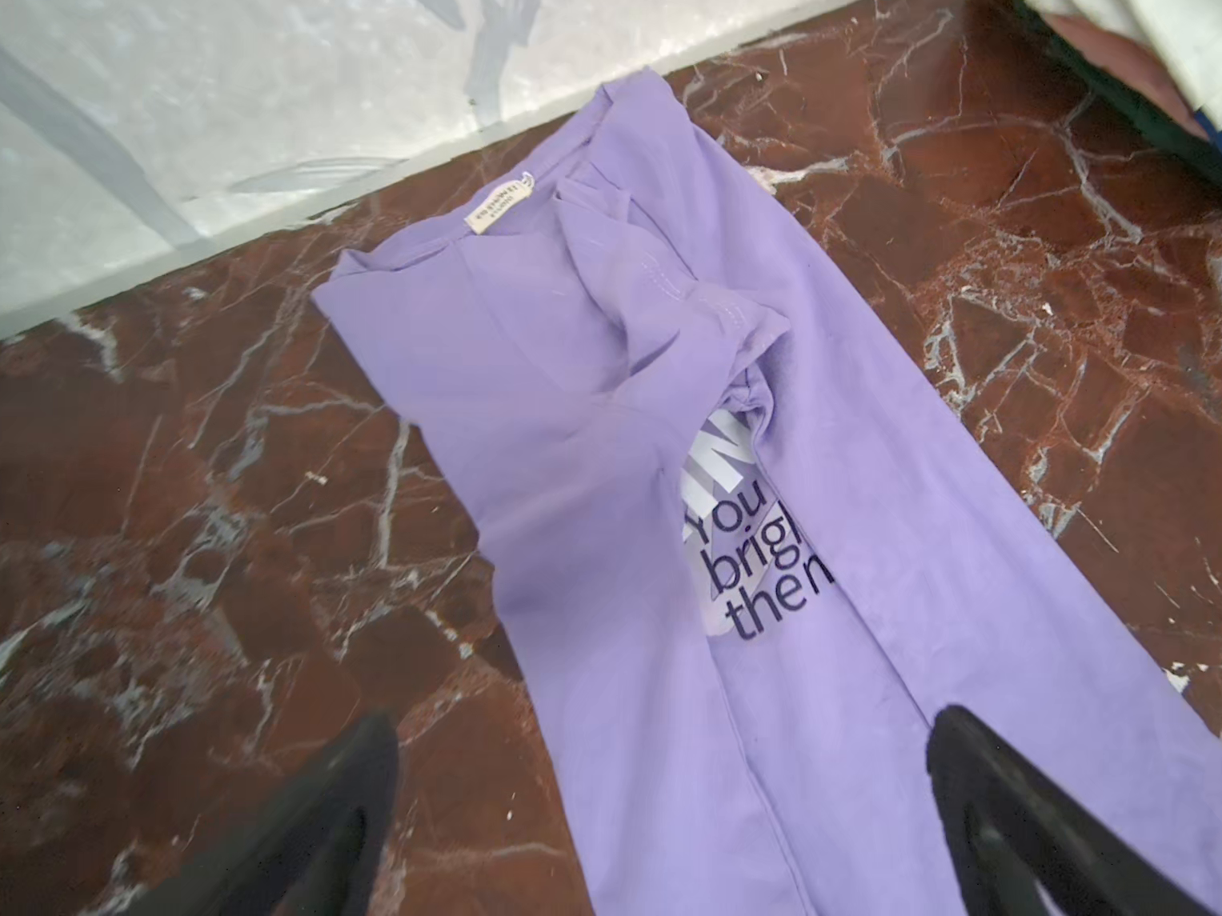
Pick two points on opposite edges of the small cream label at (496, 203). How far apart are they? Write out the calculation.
True size ≈ 4.6 cm
Edge pixels: (469, 226), (532, 175)
Size in pixels = √((532 - 469)² + (226 - 175)²) = 81 px
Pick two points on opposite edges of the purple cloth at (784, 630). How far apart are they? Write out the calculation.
True size ≈ 22.6 cm
Edge pixels: (565, 809), (990, 464)
Size in pixels = √((990 - 565)² + (809 - 464)²) = 547 px
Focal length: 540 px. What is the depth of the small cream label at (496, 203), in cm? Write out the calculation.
Distance from the camera = focal length × true size / size in pixels = 540 × 4.6 / 81 = 30.7 cm
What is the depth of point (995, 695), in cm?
21.5
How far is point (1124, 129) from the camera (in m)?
0.31
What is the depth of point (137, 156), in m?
0.30
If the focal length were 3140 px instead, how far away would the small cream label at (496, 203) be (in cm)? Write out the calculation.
Distance from the camera = focal length × true size / size in pixels = 3140 × 4.6 / 81 = 178.3 cm
